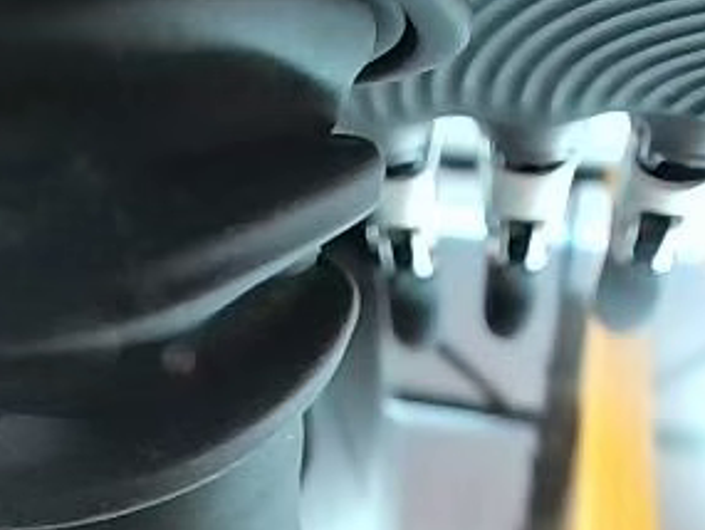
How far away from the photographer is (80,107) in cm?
4.6

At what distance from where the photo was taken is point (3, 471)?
5.8 cm

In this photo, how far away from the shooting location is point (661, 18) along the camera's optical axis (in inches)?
2.96

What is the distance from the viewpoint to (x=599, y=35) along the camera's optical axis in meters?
0.08

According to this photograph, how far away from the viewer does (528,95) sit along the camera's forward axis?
0.289 feet

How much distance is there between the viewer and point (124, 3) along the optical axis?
0.144 feet

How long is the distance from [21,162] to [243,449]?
30 mm

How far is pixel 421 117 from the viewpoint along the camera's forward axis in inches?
3.86

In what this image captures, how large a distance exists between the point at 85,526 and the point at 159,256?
1.07 inches

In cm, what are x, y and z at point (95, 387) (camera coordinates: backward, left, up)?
(-5.9, 2.0, -1.0)

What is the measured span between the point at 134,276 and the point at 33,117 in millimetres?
11

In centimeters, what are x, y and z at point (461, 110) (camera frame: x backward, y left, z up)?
(-9.3, -1.3, 1.8)

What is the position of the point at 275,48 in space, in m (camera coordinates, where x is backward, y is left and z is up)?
(-0.053, 0.005, 0.014)

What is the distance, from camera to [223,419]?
0.06 metres

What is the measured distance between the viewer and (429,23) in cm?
6.3
